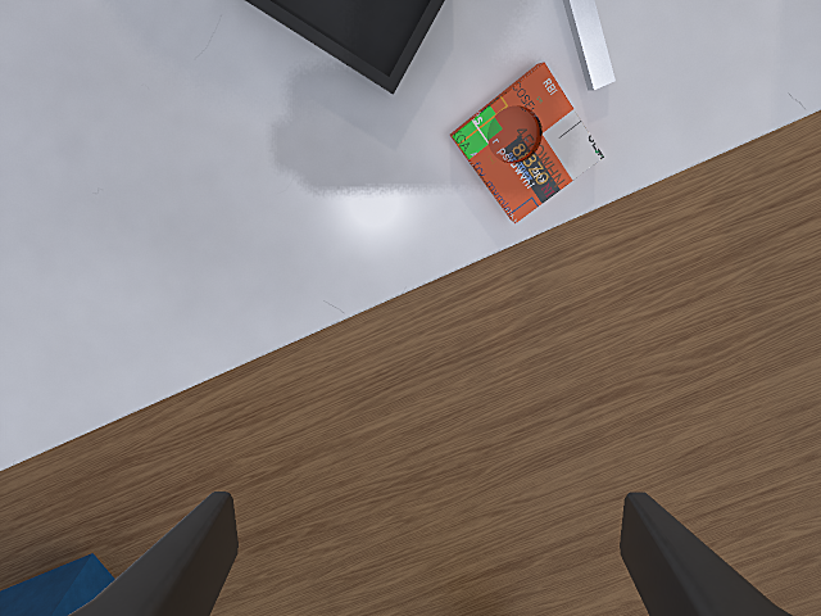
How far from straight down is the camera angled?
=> around 20°
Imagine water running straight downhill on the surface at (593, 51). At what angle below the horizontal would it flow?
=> around 0°
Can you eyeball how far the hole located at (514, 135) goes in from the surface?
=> around 1.2 cm
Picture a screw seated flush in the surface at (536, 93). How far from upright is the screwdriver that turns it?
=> around 0°
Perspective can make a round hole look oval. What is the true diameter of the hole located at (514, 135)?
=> around 3.2 cm
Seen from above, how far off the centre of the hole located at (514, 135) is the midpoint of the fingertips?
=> around 9.2 cm
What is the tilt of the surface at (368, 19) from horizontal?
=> around 0°
